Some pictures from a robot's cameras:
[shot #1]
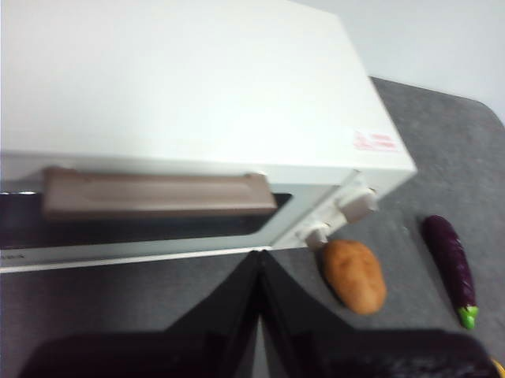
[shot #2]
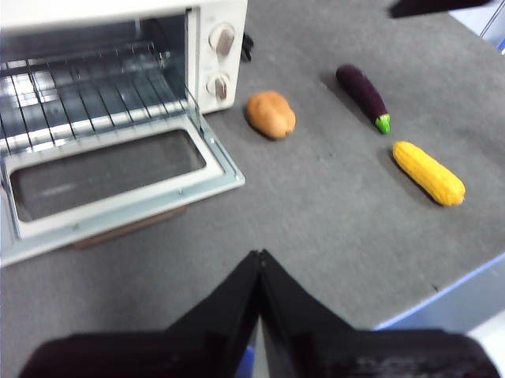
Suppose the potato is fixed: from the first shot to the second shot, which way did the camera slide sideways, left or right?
right
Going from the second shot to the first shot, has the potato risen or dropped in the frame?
dropped
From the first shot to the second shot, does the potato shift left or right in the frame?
left
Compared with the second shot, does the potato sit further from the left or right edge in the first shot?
left
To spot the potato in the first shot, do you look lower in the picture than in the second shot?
yes
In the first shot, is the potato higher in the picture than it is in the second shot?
no
